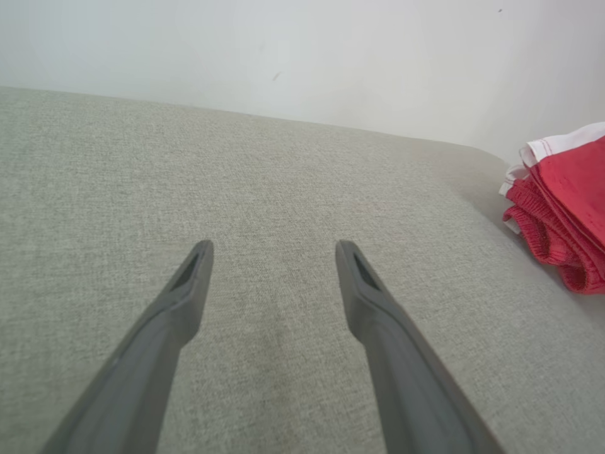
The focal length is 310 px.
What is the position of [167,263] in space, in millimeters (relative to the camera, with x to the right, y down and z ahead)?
(-59, 17, 131)

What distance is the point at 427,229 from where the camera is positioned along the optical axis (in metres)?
0.243

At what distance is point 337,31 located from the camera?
449mm

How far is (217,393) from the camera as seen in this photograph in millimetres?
104

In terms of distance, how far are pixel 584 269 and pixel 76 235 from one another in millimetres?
346

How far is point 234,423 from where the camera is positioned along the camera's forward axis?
0.100 meters

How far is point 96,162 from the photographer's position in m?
0.164

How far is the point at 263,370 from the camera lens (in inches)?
4.56

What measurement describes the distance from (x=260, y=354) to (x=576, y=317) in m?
0.246

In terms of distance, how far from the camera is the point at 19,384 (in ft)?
0.269

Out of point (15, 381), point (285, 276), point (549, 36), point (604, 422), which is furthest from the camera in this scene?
point (549, 36)

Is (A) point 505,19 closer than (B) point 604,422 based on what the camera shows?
No

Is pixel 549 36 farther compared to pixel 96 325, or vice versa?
pixel 549 36

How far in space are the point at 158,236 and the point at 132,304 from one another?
0.038 metres

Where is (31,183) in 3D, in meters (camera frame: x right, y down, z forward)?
(-0.132, -0.021, 0.134)

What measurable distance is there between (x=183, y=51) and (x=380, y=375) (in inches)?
17.08

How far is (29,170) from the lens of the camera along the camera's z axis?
14.0 centimetres

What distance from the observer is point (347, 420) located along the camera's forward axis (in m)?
0.117

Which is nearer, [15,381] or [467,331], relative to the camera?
[15,381]

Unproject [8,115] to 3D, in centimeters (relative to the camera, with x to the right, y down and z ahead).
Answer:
(-18.8, -7.2, 17.1)

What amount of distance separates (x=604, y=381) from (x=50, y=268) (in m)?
0.308

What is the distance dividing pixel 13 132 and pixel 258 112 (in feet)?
1.185

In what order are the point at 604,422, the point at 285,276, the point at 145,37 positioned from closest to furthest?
the point at 285,276 → the point at 604,422 → the point at 145,37
